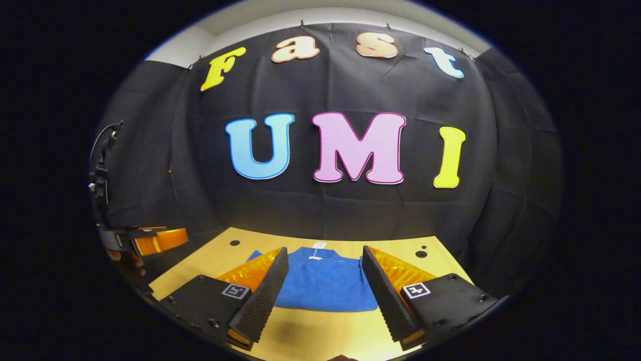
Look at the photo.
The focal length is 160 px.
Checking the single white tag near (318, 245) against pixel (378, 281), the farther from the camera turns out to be the single white tag near (318, 245).
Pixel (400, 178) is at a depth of 590 millimetres.
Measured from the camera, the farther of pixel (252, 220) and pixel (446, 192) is pixel (252, 220).
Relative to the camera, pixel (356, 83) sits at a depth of 508 millimetres.
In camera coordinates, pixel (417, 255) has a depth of 528 millimetres.
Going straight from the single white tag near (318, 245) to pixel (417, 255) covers 443 millimetres.
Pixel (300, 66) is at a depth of 512 millimetres.
